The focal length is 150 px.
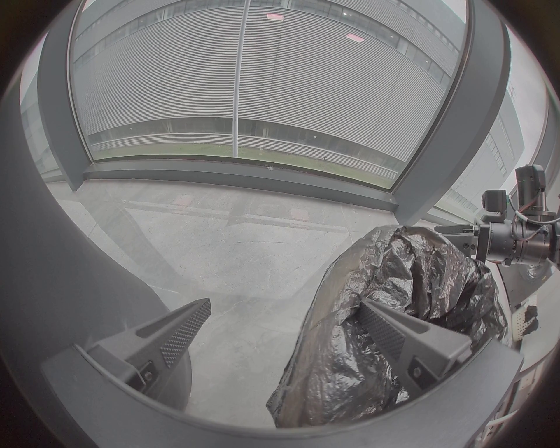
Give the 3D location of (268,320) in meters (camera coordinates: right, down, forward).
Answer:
(-0.021, 0.181, 0.256)

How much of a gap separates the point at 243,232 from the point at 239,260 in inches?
3.02

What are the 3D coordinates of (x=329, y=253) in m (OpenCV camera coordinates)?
(0.127, 0.074, 0.374)

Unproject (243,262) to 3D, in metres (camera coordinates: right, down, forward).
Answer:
(-0.081, 0.084, 0.323)

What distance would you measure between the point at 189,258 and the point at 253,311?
0.591 ft

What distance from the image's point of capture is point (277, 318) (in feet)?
0.861

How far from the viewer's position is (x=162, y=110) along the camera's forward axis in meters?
0.326

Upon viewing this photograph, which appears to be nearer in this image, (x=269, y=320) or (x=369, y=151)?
(x=269, y=320)

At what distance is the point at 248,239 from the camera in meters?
0.361

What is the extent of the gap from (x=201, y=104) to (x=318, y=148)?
0.384m

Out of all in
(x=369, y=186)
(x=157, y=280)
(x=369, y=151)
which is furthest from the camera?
(x=369, y=186)

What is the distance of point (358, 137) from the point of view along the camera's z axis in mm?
408

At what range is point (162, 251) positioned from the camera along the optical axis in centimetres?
29.7

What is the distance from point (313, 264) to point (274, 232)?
0.414ft

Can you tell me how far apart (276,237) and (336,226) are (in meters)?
0.191

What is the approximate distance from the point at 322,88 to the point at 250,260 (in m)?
0.478

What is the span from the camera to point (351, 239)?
1.374 feet

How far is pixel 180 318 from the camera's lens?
63 mm

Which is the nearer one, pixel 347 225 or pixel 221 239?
pixel 221 239

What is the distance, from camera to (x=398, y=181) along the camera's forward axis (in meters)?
0.507

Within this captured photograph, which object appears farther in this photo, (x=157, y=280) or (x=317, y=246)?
(x=317, y=246)

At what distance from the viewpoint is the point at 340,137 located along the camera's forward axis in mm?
416

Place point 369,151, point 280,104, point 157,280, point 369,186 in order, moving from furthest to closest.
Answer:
point 369,186 → point 369,151 → point 280,104 → point 157,280
